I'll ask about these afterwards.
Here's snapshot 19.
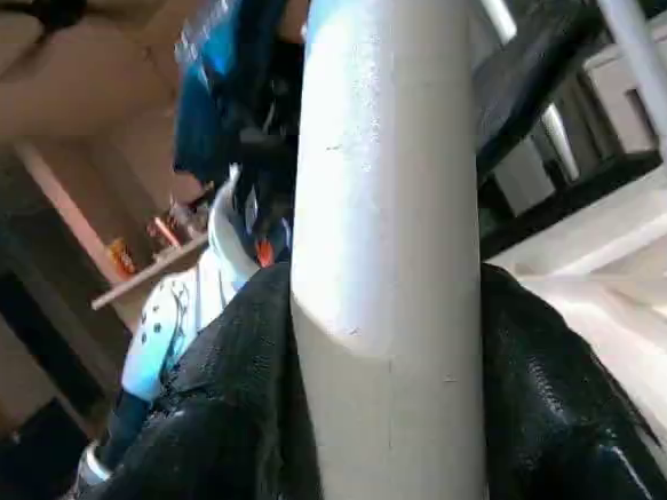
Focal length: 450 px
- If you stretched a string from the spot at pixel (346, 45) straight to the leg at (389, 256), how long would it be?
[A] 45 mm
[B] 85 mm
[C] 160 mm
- A
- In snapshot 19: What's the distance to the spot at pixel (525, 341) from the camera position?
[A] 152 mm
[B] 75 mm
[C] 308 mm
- B
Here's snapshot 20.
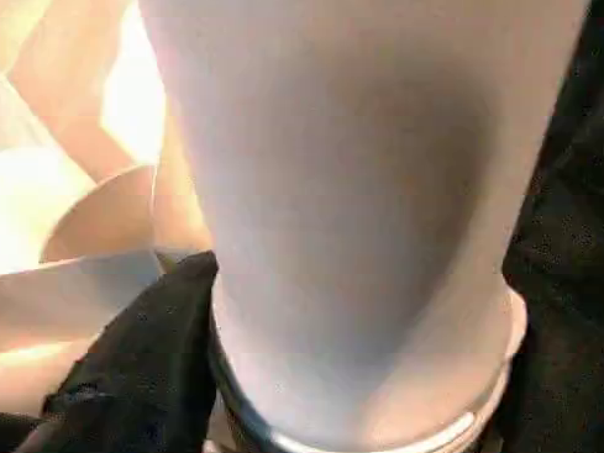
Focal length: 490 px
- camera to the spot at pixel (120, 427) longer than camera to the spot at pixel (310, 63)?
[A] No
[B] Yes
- B
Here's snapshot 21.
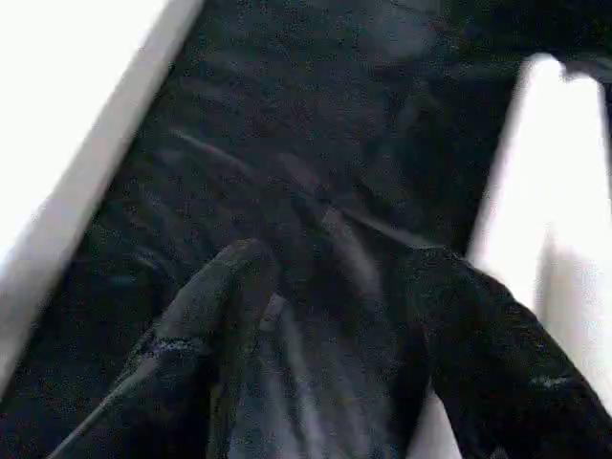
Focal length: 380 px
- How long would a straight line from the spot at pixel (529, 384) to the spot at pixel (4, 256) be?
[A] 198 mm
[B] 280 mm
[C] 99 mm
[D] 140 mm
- A
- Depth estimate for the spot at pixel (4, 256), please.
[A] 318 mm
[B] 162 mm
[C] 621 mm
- B
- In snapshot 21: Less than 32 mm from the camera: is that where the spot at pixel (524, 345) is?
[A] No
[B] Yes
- A
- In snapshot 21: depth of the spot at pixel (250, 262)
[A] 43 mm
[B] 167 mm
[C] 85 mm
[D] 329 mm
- C
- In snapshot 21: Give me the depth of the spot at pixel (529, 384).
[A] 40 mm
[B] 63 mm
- B
